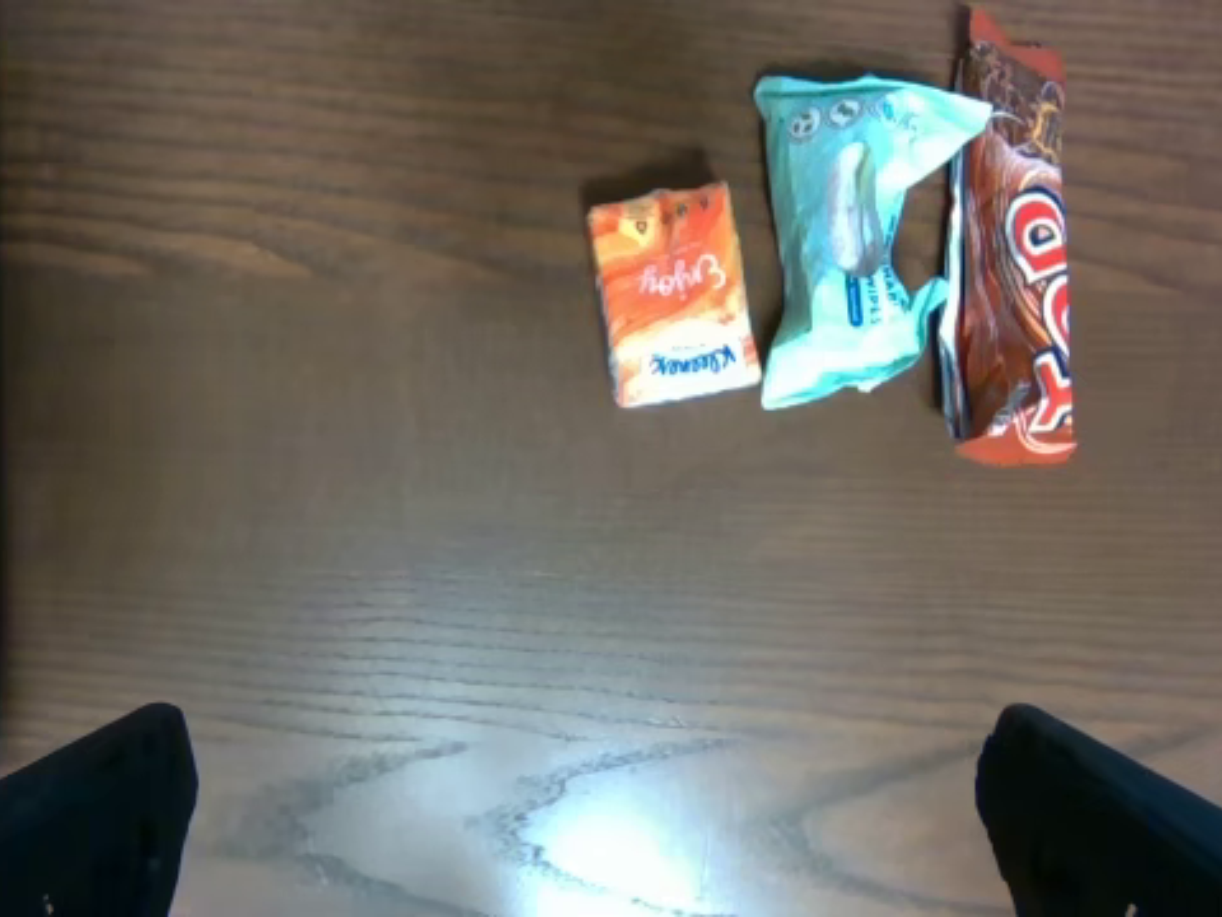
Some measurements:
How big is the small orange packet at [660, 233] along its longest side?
7.5 cm.
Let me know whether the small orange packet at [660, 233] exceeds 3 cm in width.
Yes.
